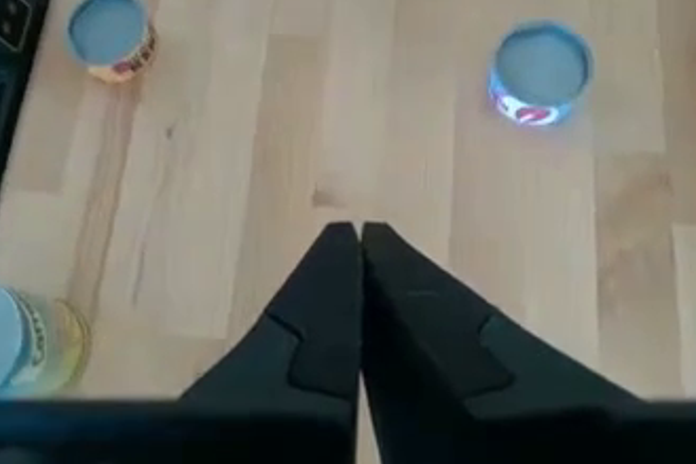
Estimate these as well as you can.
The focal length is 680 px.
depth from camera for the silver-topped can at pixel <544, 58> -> 46.4 cm.
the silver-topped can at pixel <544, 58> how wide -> 6.2 cm.
